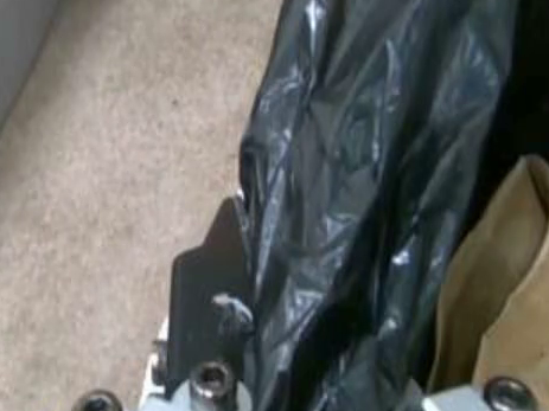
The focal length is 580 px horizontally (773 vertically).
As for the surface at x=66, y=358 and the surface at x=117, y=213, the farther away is the surface at x=117, y=213.
